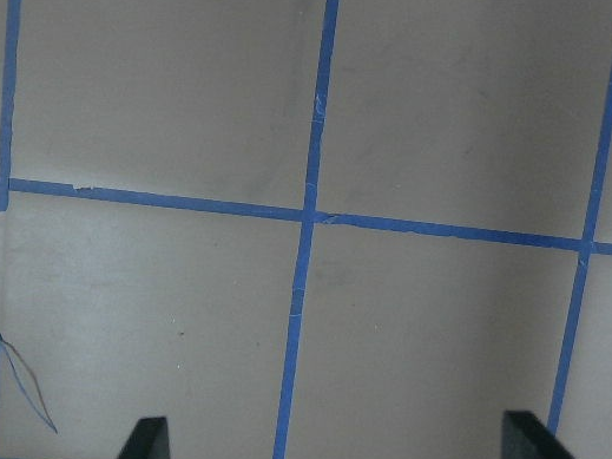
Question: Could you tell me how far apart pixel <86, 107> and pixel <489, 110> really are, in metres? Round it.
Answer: Looks like 0.32 metres.

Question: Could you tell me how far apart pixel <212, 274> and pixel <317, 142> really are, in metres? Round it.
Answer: Looks like 0.14 metres.

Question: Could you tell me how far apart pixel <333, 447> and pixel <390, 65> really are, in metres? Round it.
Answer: Looks like 0.33 metres.

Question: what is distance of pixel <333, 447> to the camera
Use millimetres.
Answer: 481 millimetres from the camera.

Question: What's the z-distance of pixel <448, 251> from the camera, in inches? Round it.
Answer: Roughly 18 inches from the viewpoint.

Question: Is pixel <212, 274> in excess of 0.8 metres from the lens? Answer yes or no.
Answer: No

